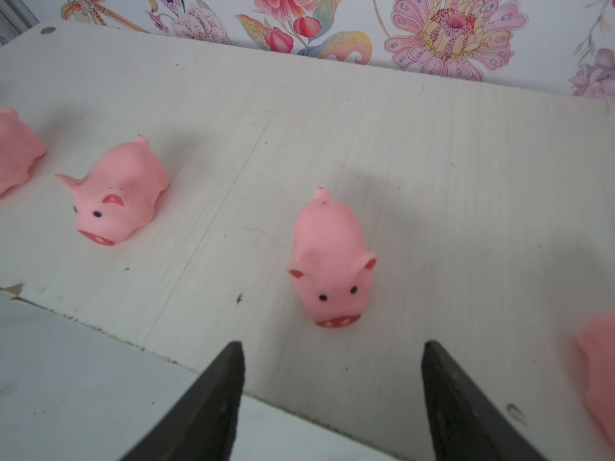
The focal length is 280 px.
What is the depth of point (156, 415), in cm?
39.1
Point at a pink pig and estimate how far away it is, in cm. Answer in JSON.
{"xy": [116, 194], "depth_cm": 12.1}
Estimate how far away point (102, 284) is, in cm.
12.7
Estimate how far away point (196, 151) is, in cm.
16.8
